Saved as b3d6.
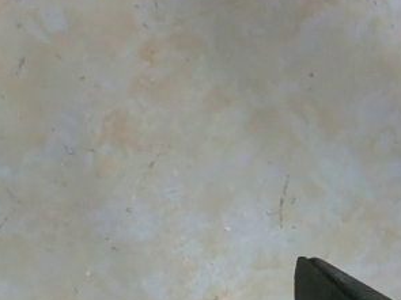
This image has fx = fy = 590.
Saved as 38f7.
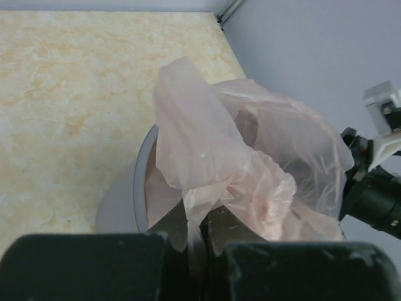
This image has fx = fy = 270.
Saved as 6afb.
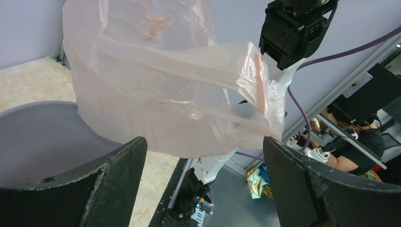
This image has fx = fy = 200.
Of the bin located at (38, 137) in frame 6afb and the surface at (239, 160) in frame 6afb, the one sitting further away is the surface at (239, 160) in frame 6afb.
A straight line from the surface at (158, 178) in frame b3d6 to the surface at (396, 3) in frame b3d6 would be 20 centimetres long.
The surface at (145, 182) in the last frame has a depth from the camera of 69 centimetres.
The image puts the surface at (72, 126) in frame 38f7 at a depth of 50 centimetres.
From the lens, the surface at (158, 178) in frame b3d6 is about 33 centimetres away.
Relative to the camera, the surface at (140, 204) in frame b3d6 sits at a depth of 33 centimetres.
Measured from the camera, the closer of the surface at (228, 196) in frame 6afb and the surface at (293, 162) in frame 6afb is the surface at (293, 162) in frame 6afb.
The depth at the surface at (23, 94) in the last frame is 68 centimetres.
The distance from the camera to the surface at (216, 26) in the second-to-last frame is 85 centimetres.
